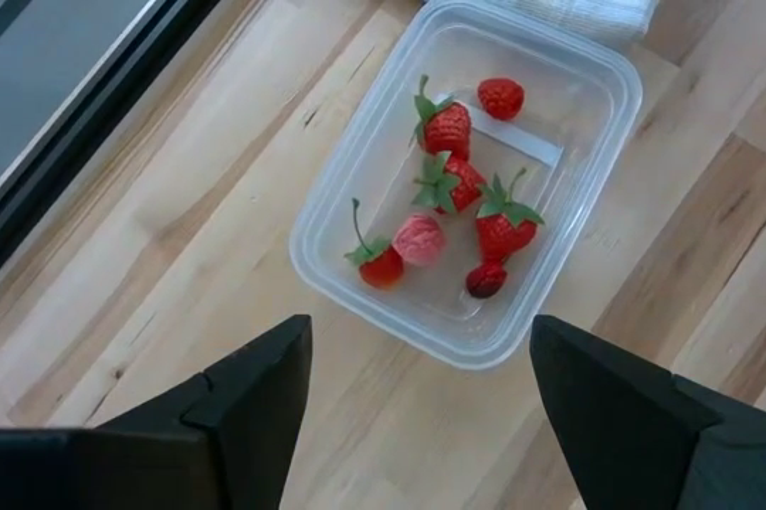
Input: If arms enter from the left and right edges of the photo and the nearer arm always does the grasp, should the left arm take the red strawberry @ column 501, row 92?
Output: no
Input: Compared with the spot now at the image centre, does the tupperware slip out of the picture later or earlier when the camera turns right?
Output: later
Input: To centre the tupperware by trimming the frame, which side should I trim, right or left?
Output: left
